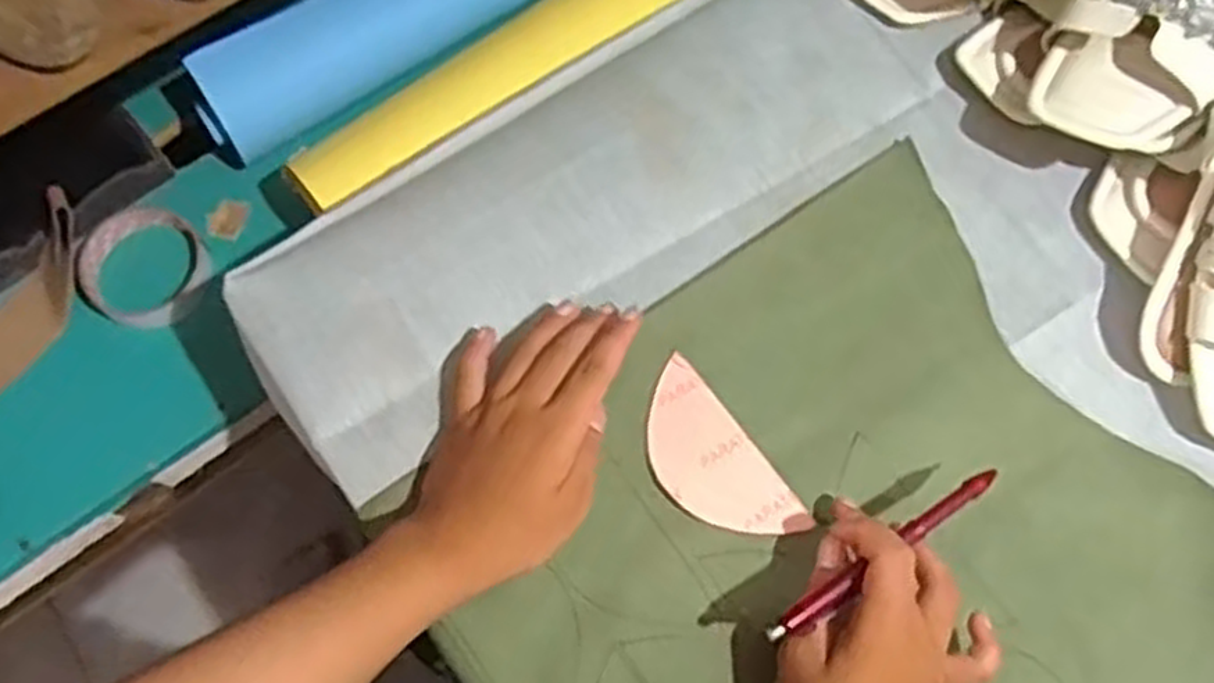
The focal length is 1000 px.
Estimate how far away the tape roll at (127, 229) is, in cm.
68.5
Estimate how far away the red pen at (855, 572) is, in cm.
45.9
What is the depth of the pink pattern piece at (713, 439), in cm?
51.6
